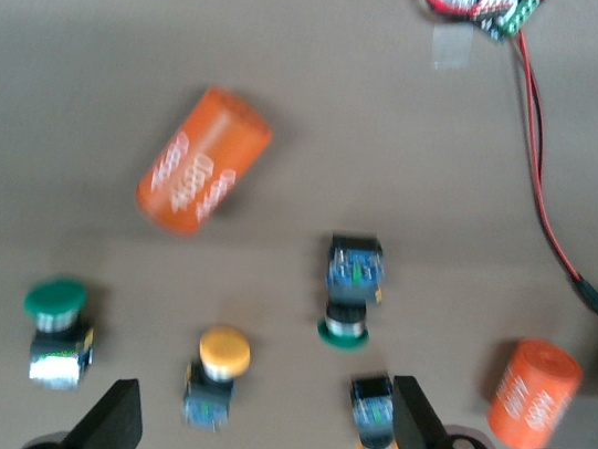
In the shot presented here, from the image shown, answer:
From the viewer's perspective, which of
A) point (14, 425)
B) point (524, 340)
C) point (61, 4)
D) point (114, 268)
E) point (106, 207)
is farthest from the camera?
point (14, 425)

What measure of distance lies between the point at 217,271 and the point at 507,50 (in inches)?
9.45

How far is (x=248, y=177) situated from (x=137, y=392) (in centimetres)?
16.7

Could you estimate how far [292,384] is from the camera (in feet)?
1.21

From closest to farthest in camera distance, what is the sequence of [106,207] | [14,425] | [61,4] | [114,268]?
[61,4], [106,207], [114,268], [14,425]

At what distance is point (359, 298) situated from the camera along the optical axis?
0.30m

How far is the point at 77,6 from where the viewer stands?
237mm

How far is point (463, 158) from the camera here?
0.28 metres

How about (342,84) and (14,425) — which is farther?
(14,425)

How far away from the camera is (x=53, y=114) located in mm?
263

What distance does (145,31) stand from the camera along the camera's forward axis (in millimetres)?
245

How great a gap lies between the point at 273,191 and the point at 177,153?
7.4 cm

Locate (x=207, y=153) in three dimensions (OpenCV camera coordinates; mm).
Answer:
(-51, -39, 237)

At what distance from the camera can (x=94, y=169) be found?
0.917ft

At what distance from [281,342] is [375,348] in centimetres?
7.8

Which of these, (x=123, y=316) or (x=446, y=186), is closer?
(x=446, y=186)

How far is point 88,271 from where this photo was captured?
0.31 metres

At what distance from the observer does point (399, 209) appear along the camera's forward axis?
300mm

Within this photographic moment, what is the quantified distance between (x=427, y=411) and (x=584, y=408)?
1.198 feet

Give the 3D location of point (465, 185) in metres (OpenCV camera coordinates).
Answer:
(0.114, -0.027, 0.293)

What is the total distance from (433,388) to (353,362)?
8.0cm

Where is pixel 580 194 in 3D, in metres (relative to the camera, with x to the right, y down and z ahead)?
(0.197, -0.021, 0.297)

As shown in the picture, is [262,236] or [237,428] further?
[237,428]
